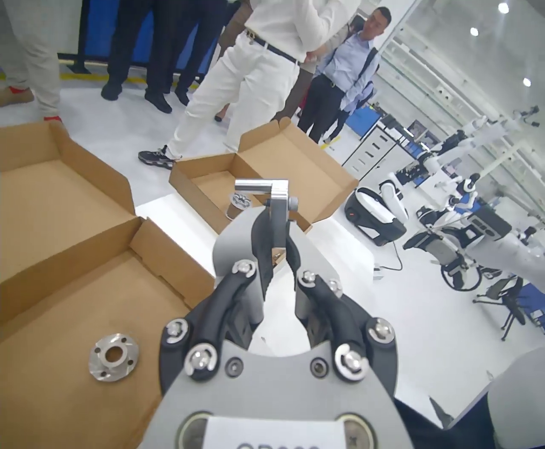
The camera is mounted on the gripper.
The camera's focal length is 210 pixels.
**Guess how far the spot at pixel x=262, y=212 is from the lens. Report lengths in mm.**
122

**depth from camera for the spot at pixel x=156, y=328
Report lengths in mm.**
297

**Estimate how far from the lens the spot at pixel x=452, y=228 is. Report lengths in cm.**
42.2

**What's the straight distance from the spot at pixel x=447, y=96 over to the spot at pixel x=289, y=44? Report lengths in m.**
4.726

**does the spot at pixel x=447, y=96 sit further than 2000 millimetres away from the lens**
Yes

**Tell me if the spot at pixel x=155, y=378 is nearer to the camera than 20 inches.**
Yes

